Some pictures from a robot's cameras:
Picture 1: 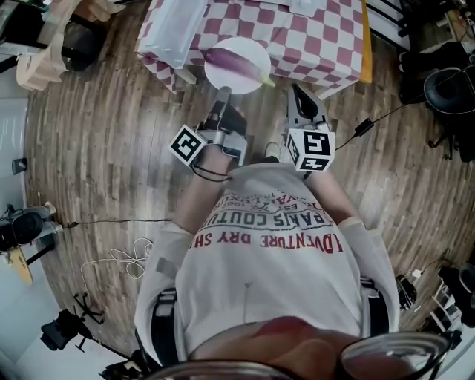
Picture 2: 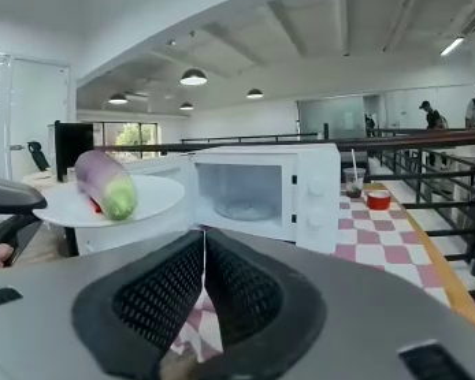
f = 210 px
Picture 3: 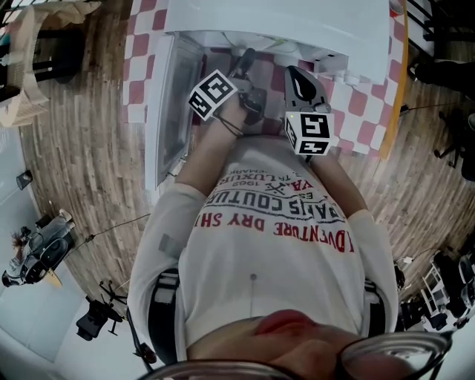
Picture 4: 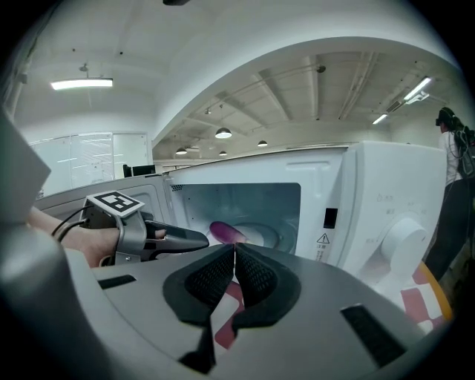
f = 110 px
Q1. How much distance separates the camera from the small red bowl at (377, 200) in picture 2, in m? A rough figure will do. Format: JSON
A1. {"result_m": 0.8}

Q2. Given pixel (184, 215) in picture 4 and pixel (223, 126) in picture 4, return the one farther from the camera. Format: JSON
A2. {"result": "pixel (223, 126) in picture 4"}

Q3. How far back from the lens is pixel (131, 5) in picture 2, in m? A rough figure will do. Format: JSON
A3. {"result_m": 1.6}

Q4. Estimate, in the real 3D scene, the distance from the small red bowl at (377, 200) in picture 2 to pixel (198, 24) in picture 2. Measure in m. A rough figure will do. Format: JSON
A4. {"result_m": 1.9}

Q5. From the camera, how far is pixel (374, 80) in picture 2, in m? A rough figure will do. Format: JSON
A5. {"result_m": 4.3}

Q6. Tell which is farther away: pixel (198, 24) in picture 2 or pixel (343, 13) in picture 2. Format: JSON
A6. {"result": "pixel (343, 13) in picture 2"}

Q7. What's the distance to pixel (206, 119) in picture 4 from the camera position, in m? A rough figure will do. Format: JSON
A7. {"result_m": 3.7}

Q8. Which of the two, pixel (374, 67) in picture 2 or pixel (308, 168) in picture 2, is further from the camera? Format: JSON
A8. {"result": "pixel (374, 67) in picture 2"}

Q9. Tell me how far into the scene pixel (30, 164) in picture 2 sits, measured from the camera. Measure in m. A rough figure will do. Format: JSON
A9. {"result_m": 2.1}

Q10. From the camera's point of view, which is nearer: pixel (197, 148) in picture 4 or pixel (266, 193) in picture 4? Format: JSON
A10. {"result": "pixel (266, 193) in picture 4"}

